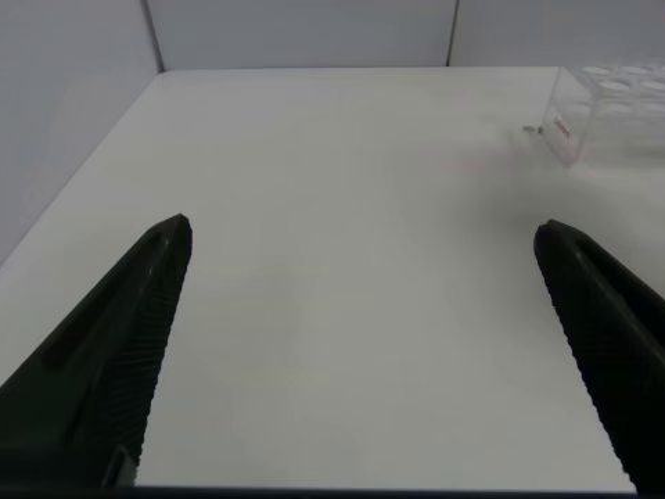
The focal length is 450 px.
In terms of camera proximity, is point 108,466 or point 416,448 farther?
point 416,448

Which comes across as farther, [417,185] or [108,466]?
[417,185]

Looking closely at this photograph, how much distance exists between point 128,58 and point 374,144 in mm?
311

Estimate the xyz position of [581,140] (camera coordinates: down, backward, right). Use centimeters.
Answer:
(-10.1, -41.8, 23.1)

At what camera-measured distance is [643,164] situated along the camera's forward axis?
0.425 meters

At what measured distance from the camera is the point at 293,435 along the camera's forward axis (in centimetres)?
23.9

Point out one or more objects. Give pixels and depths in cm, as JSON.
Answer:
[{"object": "rack", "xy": [662, 112], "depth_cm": 40.5}]

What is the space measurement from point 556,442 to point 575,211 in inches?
8.30

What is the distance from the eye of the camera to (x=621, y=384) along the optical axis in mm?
85

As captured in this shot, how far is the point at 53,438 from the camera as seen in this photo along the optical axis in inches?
2.38

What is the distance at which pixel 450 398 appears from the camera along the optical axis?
0.255 metres

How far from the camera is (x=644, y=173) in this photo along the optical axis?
1.356ft

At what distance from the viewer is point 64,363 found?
7.3cm

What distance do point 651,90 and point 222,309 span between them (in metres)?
0.412

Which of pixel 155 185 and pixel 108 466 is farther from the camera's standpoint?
pixel 155 185

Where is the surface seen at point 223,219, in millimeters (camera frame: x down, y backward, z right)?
(-25, -371, -91)

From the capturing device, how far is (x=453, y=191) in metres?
0.397

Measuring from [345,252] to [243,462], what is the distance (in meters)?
0.165
